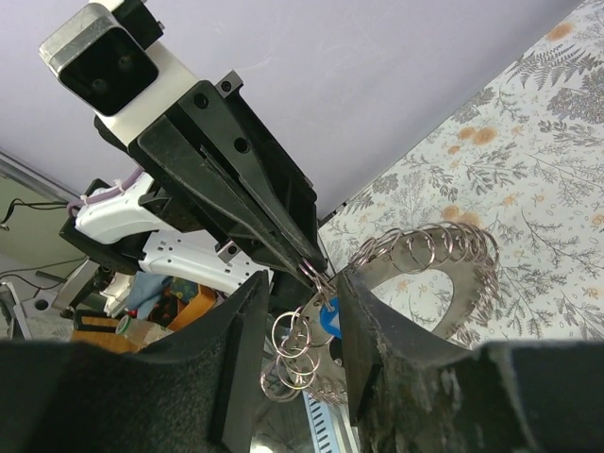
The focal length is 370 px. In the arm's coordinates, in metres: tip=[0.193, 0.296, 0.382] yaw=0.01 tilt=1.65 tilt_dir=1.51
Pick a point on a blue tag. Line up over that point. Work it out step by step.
Blue tag: at (330, 318)
Where the gripper would land: below the picture
Gap right in the picture ≈ -0.013 m
Gap up in the picture ≈ 0.003 m
Picture right, in the arm's axes = (cos(yaw), sin(yaw)) = (cos(0.01), sin(0.01)) = (1.000, 0.010)
Picture up, in the arm's axes = (-sin(yaw), cos(yaw)) = (-0.010, 1.000)
Move = gap right × picture right + gap up × picture up = -0.013 × (1.000, 0.010) + 0.003 × (-0.010, 1.000) = (-0.013, 0.003) m
New position = tip + move = (0.193, 0.296) + (-0.013, 0.003) = (0.180, 0.299) m
Distance to move = √((-0.013)² + 0.003²) = 0.013 m
Already lined up (within 0.02 m)? 0.013 < 0.02, so yes
